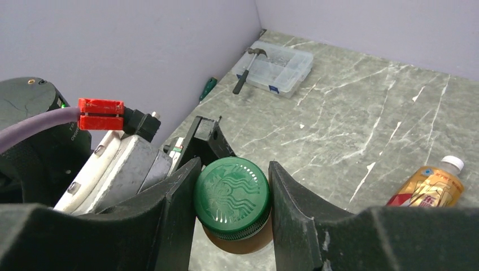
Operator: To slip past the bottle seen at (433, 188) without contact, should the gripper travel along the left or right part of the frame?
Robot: left
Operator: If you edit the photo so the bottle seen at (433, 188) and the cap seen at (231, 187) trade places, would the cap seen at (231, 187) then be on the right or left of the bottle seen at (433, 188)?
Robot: right
